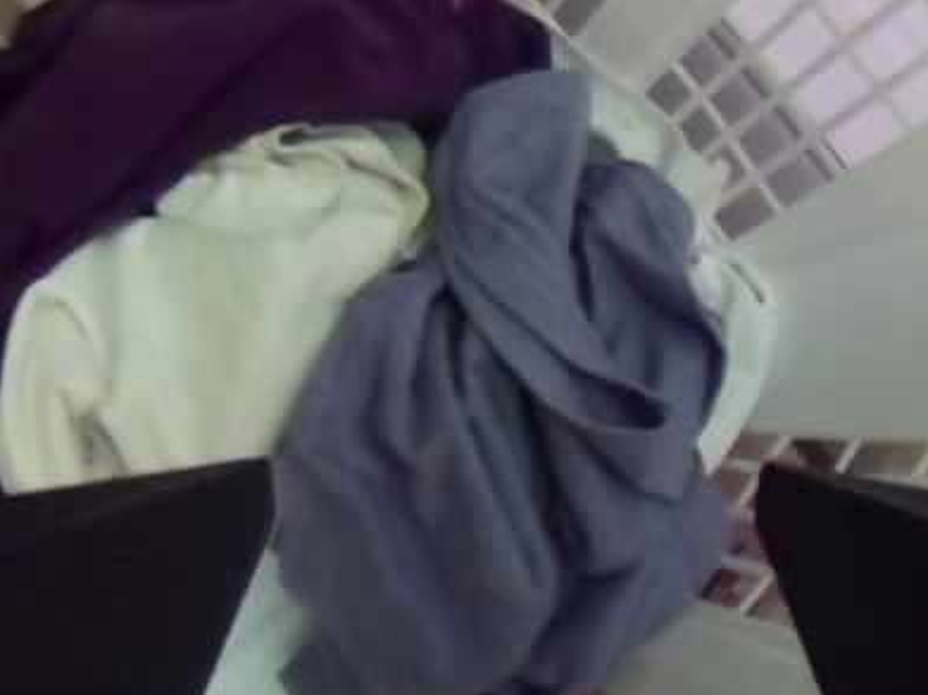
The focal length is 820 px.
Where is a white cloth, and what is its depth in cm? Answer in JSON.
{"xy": [212, 305], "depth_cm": 25.5}
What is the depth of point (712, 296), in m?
0.344
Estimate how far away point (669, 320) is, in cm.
28.5
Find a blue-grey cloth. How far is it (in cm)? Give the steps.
Position in the image: (496, 403)
Edge pixels: (331, 334), (723, 550)
Size in the image = √((723 − 331)² + (550 − 334)²) = 448 px
Real size ≈ 14.7 cm
Distance = focal length × real size ÷ size in the image = 820 × 14.7 ÷ 448 = 26.9 cm
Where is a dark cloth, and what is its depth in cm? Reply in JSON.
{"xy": [139, 94], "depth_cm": 25.7}
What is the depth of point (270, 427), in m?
0.254
